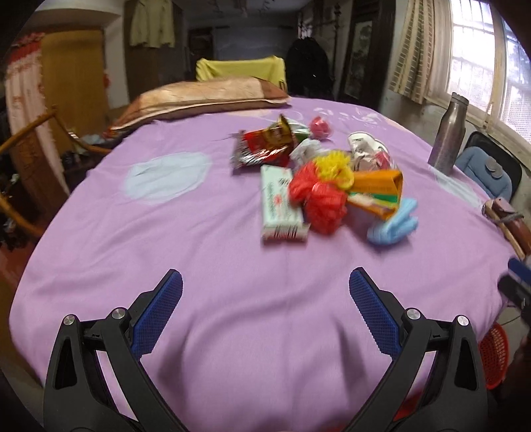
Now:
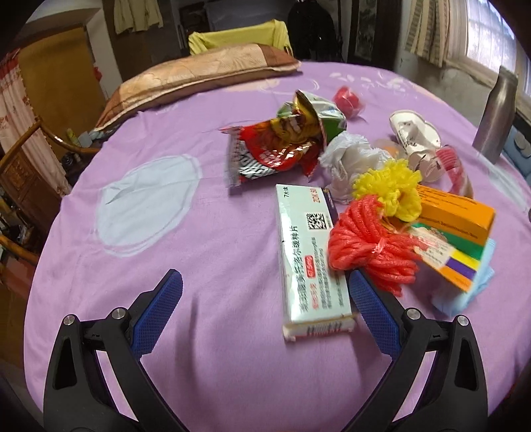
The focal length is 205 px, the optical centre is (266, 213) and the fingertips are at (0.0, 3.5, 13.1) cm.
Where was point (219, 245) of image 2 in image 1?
[222, 198]
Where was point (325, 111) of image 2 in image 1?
[298, 129]
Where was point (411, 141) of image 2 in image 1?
[360, 150]
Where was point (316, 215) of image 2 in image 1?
[284, 179]
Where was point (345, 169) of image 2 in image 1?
[306, 160]
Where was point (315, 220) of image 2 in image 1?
[283, 181]
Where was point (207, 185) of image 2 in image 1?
[216, 168]
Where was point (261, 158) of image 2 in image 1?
[255, 152]
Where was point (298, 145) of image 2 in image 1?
[278, 147]
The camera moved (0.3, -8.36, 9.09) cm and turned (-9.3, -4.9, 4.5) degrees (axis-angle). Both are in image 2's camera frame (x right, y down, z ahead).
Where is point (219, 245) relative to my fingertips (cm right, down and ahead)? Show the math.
Same point in image 1: (222, 198)
Lens distortion: small
Corrected for the turn = (222, 198) rotated by (9.3, 4.9, -4.5) degrees = (237, 167)
Parallax in y = 167 − 245 = -78 px
Pixels from centre = 167 − 213 = -46 px
Depth = (focal length × move down − pixels from centre × move ahead) ÷ parallax = (205 × (-8.36) − (-46) × 9.09) ÷ (-78) = (-1713.8 − (-418.14)) ÷ (-78) = -1295.66 ÷ (-78) = 16.6 cm
Right of the camera ≈ -3.9 cm
Down from the camera ≈ 2.7 cm
From the fingertips = (right, down, depth) − fingertips = (-3.9, 2.7, 16.6) − (0.0, 3.5, 13.1) = (-3.9, -0.8, 3.5) cm
Would the fingertips close on that exact spot? no
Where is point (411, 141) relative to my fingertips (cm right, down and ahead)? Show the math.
Same point in image 1: (360, 150)
Lens distortion: too large to triangulate
Estimated depth ≈ 18.6 cm
Right of the camera ≈ 17.3 cm
Down from the camera ≈ -8.6 cm
From the fingertips = (right, down, depth) − fingertips = (17.3, -8.6, 18.6) − (0.0, 3.5, 13.1) = (17.3, -12.1, 5.5) cm
Would the fingertips close on that exact spot? no
